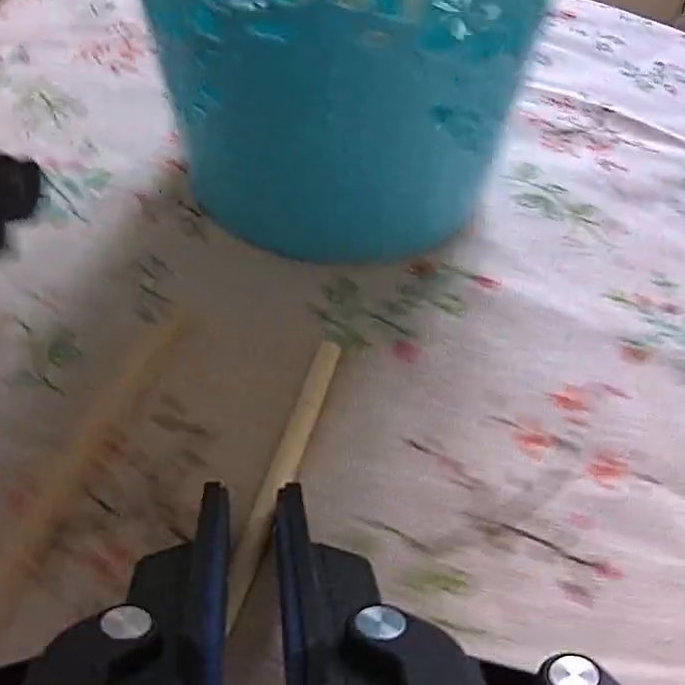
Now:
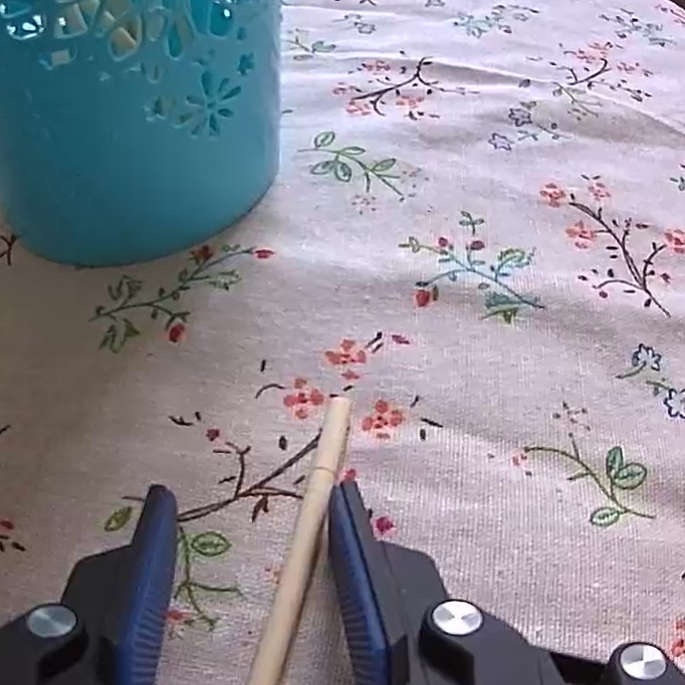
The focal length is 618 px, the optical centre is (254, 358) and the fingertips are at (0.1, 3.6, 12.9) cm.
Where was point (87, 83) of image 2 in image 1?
[395, 75]
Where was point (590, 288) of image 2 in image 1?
out of view
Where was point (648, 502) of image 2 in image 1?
out of view
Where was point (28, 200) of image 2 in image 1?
[250, 175]
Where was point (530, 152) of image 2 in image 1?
out of view
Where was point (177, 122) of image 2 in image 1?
[453, 133]
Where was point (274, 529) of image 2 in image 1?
[516, 569]
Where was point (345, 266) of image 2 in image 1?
[565, 311]
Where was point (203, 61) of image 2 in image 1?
[490, 78]
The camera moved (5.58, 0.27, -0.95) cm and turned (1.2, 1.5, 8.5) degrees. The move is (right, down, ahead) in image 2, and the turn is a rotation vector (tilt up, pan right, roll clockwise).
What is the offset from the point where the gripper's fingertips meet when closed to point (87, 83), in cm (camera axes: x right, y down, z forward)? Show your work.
In image 1: (395, 75)
Lens distortion: too large to triangulate
Depth by eye ≈ 13.0 cm
Right of the camera ≈ -3.9 cm
Down from the camera ≈ -6.4 cm
Offset = (right, down, depth) - fingertips = (-3.9, -6.4, 13.0) - (0.1, 3.6, 12.9) = (-4.0, -10.0, 0.1) cm
If I closed now, would that point be between the fingertips? no
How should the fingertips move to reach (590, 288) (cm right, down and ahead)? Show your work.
In image 1: out of view, so can't triangulate
Depth by eye ≈ 15.6 cm
Right of the camera ≈ 9.5 cm
Down from the camera ≈ -2.0 cm
Offset = (right, down, depth) - fingertips = (9.5, -2.0, 15.6) - (0.1, 3.6, 12.9) = (9.4, -5.6, 2.7) cm
If I closed now, would that point be between the fingertips? no
